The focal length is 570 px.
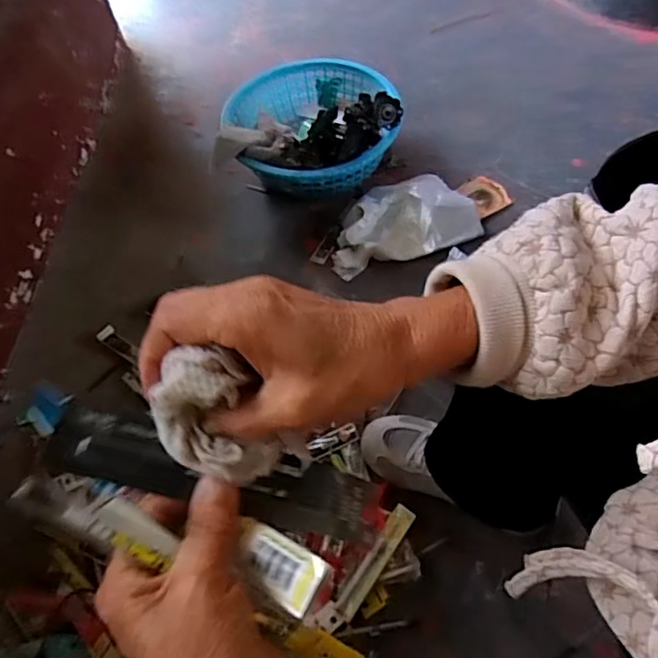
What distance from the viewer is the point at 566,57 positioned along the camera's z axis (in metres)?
1.230

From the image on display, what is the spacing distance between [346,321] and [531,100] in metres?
1.107

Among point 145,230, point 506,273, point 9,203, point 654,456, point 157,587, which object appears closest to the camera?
point 654,456

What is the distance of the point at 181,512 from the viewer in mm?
277

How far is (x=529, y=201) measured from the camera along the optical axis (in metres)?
1.014

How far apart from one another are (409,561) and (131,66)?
1.242m

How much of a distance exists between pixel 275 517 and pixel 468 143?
979 mm

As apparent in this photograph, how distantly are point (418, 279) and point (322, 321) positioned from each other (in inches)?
28.42

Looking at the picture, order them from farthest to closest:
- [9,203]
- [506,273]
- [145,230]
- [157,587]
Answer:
[145,230]
[9,203]
[506,273]
[157,587]

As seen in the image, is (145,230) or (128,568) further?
(145,230)

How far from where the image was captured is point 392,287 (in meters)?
0.956

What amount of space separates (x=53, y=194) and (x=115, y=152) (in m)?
0.192

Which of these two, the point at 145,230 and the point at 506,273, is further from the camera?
the point at 145,230

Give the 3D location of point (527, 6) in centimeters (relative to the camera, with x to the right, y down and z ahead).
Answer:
(49.8, -80.7, 136.6)

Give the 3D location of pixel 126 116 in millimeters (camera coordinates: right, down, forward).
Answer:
(-436, -463, 1255)

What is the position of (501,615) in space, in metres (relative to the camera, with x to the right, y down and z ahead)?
(0.205, 0.335, 0.666)

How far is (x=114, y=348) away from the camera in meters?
0.935

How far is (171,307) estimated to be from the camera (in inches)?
10.27

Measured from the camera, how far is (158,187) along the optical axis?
1.153m

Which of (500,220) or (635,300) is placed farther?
(500,220)

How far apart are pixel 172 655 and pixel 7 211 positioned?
90.5 centimetres

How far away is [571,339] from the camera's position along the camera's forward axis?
26.6 centimetres

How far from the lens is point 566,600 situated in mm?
660
